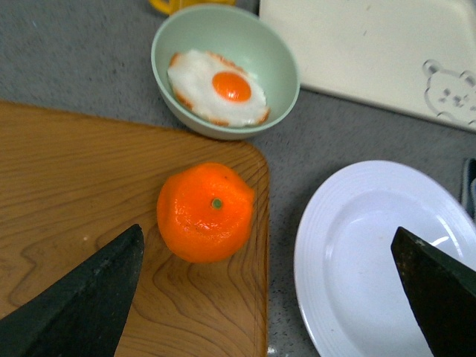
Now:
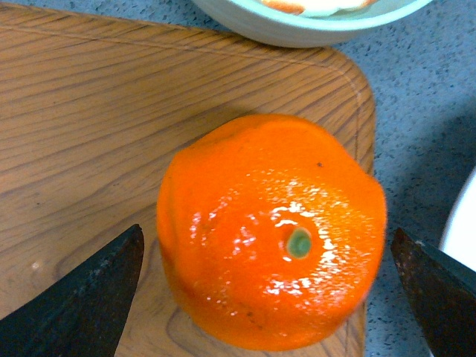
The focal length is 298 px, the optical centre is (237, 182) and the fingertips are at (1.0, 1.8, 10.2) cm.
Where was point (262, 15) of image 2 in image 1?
[208, 126]
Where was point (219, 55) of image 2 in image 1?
[189, 142]
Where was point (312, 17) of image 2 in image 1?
[233, 128]
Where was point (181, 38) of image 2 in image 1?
[170, 133]
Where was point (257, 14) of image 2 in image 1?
[206, 125]
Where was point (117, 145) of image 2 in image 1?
[136, 180]
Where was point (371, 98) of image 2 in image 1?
[266, 165]
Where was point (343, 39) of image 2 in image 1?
[249, 136]
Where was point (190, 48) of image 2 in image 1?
[175, 138]
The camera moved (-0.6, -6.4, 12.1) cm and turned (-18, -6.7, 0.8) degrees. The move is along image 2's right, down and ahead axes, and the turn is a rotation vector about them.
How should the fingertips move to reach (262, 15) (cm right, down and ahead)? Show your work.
In image 1: (208, 126)
Lens distortion: small
Corrected for the turn = (208, 126) rotated by (18, 6.7, -0.8) degrees = (240, 20)
Disparity in x = 240 - 262 = -22 px
Pixels from centre = 240 - 237 = 3 px
Depth = (focal length * move right - pixels from centre * move ahead) / disparity = (298 * (-0.6) - 3 * 12.1) / (-22) = (-178.8 - 36.3) / (-22) = -215.1 / (-22) = 9.8 cm
Right of the camera = (x - centre x) * depth / focal length = (262 - 237) * 9.8 / 298 = 0.8 cm
Down from the camera = (y - centre y) * depth / focal length = (15 - 182) * 9.8 / 298 = -5.5 cm
From the fingertips = (right, down, depth) - fingertips = (0.8, -5.5, 9.8) - (1.0, 1.8, 10.2) = (-0.2, -7.3, -0.4) cm
Would the fingertips close on that exact spot? no
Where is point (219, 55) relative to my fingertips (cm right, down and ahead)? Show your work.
In image 1: (189, 142)
Lens distortion: small
Corrected for the turn = (189, 142) rotated by (18, 6.7, -0.8) degrees = (220, 41)
Disparity in y = 41 - 55 = -14 px
Pixels from centre = 41 - 182 = -141 px
Depth = (focal length * move down - pixels from centre * move ahead) / disparity = (298 * (-6.4) - (-141) * 12.1) / (-14) = (-1907.2 - (-1706.1)) / (-14) = -201.1 / (-14) = 14.4 cm
Right of the camera = (x - centre x) * depth / focal length = (219 - 237) * 14.4 / 298 = -0.9 cm
Down from the camera = (y - centre y) * depth / focal length = (55 - 182) * 14.4 / 298 = -6.1 cm
From the fingertips = (right, down, depth) - fingertips = (-0.9, -6.1, 14.4) - (1.0, 1.8, 10.2) = (-1.9, -7.9, 4.2) cm
Would the fingertips close on that exact spot? no
